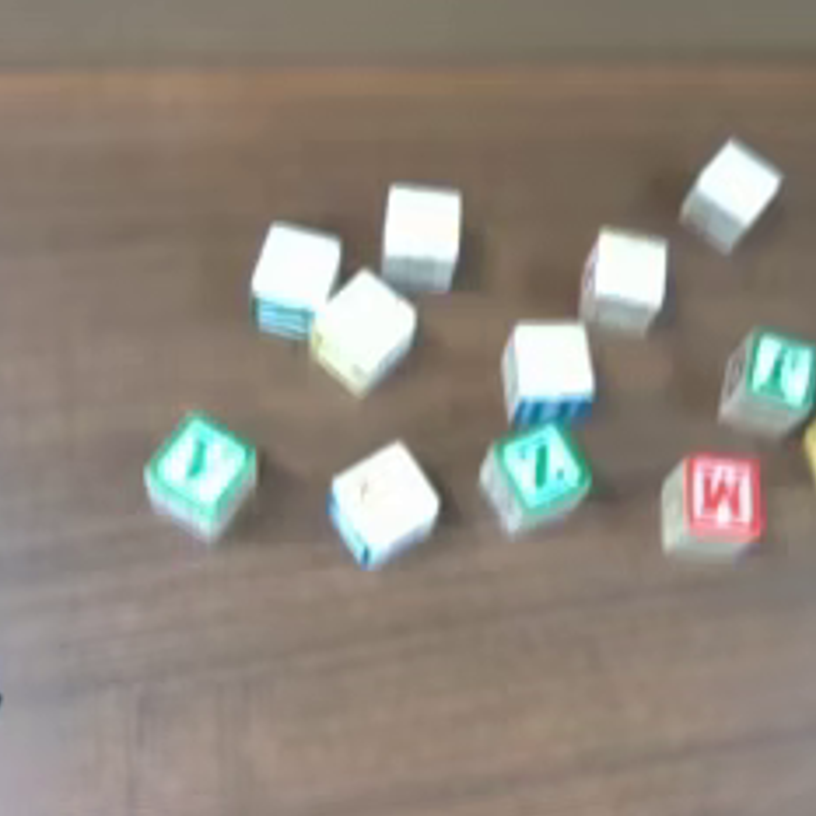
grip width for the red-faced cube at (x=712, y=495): 1.5 in
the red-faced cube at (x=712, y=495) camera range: 17.2 in
